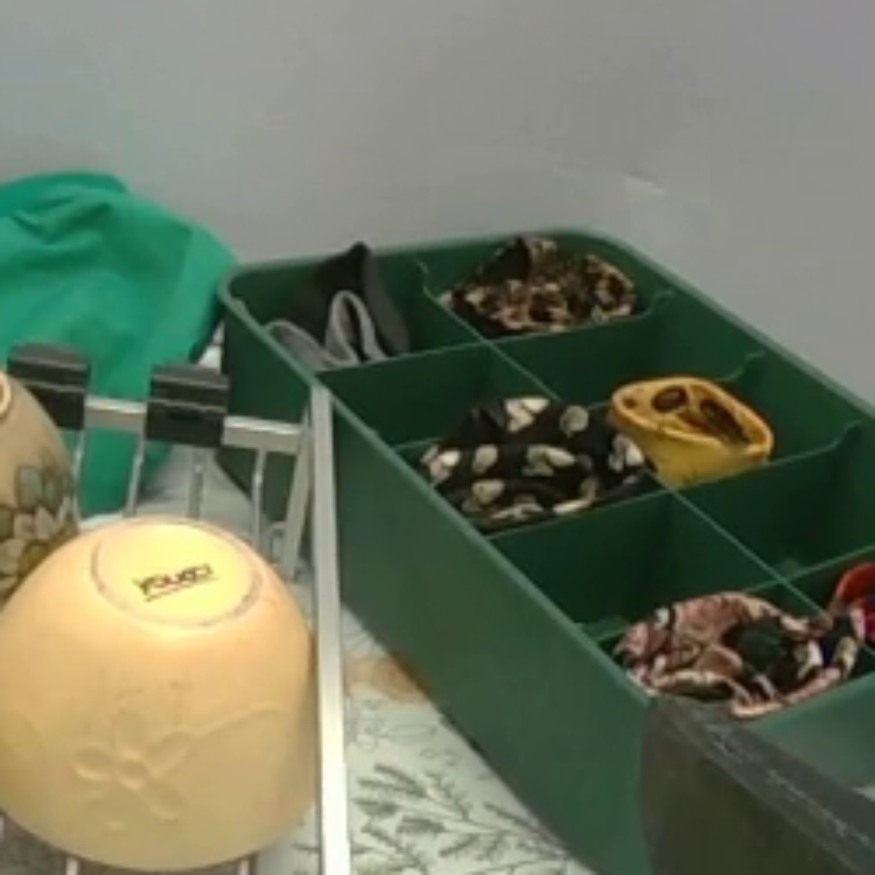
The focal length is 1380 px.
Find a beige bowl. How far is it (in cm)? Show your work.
Position in the image: (141, 687)
Endpoints: (141, 519), (141, 869)
Size in the image = 869 − 519 = 350 px
Real size ≈ 9.8 cm
Depth = focal length × real size ÷ size in the image = 1380 × 9.8 ÷ 350 = 38.6 cm
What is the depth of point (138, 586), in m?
0.382
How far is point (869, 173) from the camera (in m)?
0.659
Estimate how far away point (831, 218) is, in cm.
67.4
